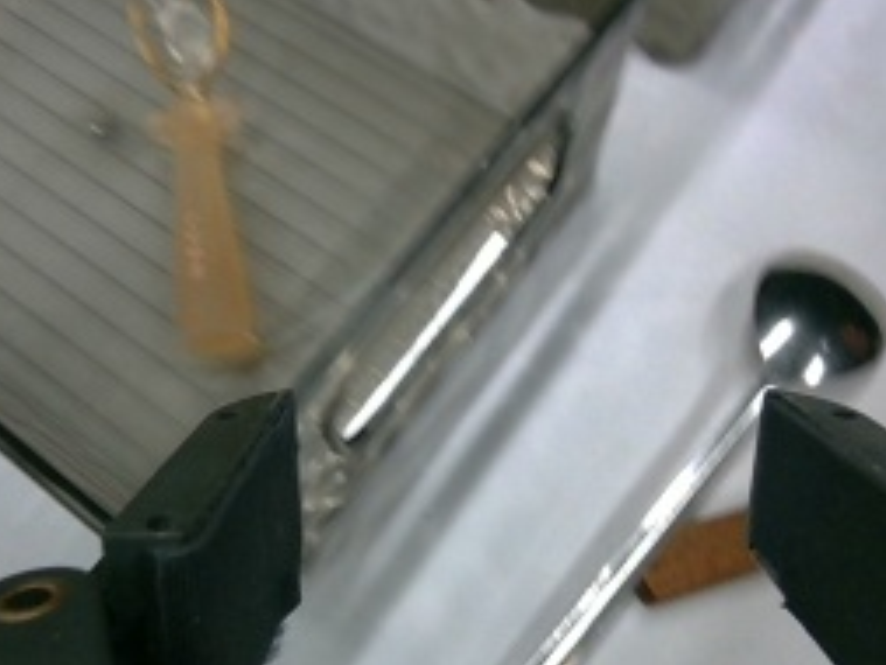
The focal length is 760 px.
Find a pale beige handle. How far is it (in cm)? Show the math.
Pixel: (215, 299)
Opposite edges: (176, 236), (235, 227)
Apparent size = sqrt((235 - 176)^2 + (236 - 227)^2) = 60 px
True size: about 1.5 cm
Distance = focal length * true size / apparent size = 760 * 1.5 / 60 = 19.0 cm
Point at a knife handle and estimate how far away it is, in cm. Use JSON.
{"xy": [705, 554], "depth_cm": 17.7}
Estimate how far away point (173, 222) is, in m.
0.22
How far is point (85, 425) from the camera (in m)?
0.20
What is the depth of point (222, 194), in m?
0.21
